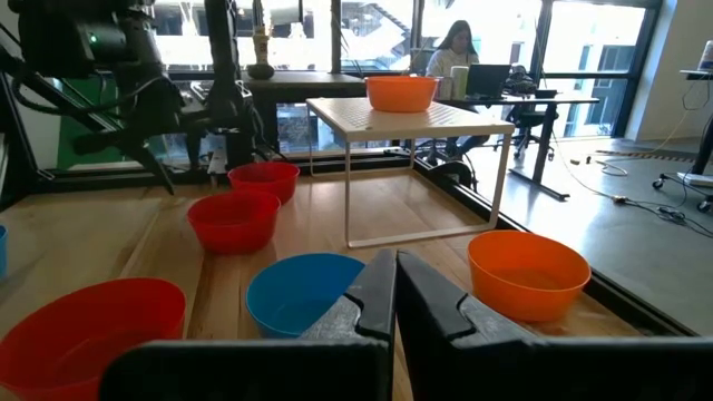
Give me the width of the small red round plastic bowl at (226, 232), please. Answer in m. Just about 0.10 m.
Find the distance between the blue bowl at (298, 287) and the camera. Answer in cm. 37 cm or so.
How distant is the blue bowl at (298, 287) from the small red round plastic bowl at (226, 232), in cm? I'd say 13 cm.
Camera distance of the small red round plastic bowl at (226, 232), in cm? I'd say 44 cm.
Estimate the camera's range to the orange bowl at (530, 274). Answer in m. It's 0.42 m away.
